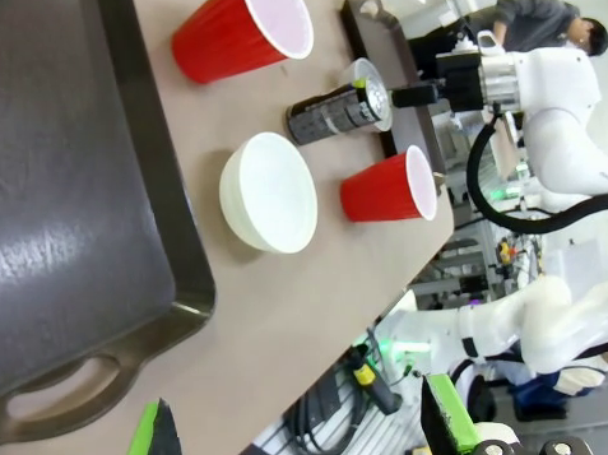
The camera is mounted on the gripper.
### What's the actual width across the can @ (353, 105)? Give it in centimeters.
About 4.6 centimeters across.

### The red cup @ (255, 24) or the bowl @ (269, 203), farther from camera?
It's the bowl.

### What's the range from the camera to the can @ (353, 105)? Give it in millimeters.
Roughly 467 millimeters.

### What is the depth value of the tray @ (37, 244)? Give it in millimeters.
It's about 285 millimeters away.

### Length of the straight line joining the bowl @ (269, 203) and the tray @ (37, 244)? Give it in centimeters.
approx 21.7 centimeters

